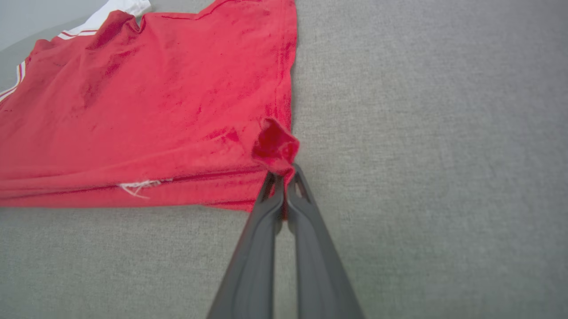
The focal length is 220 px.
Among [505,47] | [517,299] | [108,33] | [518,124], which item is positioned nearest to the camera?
[517,299]

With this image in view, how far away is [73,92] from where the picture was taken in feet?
0.78

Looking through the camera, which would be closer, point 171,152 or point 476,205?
point 476,205

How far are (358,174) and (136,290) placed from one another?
0.18m

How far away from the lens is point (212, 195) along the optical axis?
0.16m

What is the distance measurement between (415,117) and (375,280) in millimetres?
117

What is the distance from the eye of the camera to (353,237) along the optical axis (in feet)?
0.45

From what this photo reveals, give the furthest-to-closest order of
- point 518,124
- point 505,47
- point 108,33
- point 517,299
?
1. point 108,33
2. point 505,47
3. point 518,124
4. point 517,299

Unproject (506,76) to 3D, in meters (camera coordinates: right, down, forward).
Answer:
(0.176, -0.064, 0.163)

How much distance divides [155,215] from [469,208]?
21.8 cm

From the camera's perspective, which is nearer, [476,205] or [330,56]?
[476,205]

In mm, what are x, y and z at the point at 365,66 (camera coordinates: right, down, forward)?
(71, -78, 186)

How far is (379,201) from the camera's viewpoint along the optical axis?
143 millimetres

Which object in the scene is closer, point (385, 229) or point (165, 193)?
point (385, 229)

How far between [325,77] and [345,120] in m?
0.05

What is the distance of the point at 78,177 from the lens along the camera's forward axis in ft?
0.60

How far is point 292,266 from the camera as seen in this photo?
0.450 ft

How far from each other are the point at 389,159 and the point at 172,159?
164mm

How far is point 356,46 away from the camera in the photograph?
7.78 inches

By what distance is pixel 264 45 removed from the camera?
0.703ft

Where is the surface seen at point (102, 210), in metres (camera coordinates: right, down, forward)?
(-0.151, 0.045, 0.177)

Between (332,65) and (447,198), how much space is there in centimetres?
13.6

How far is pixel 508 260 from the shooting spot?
119 millimetres
